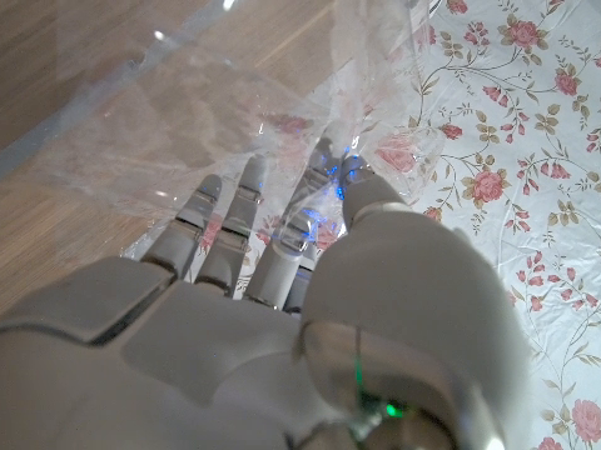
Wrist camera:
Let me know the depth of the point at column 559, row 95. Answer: Depth: 60.5 centimeters.
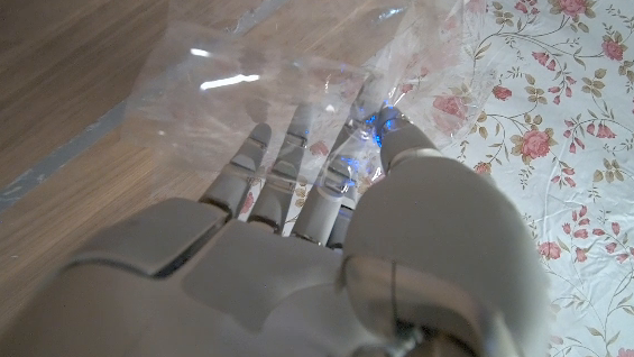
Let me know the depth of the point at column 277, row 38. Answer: Depth: 29.1 centimeters.
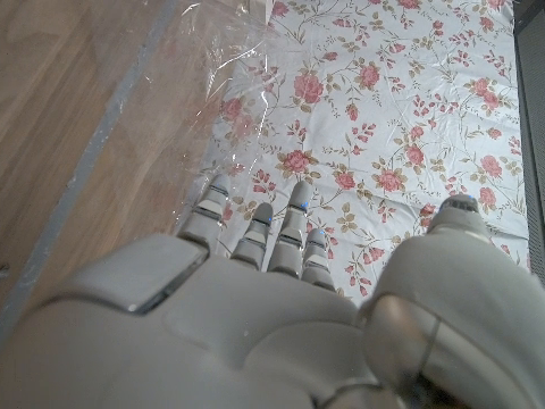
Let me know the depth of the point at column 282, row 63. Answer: Depth: 69.6 centimeters.
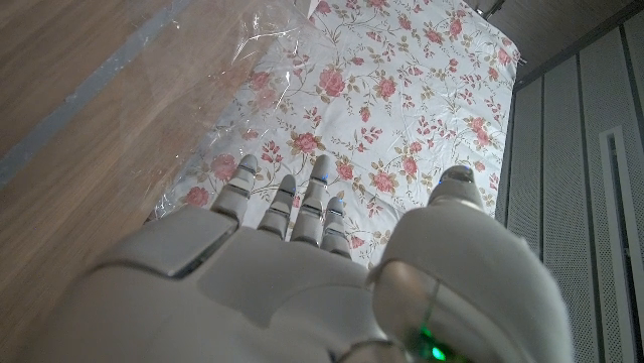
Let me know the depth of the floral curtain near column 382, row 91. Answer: Depth: 70.9 centimeters.
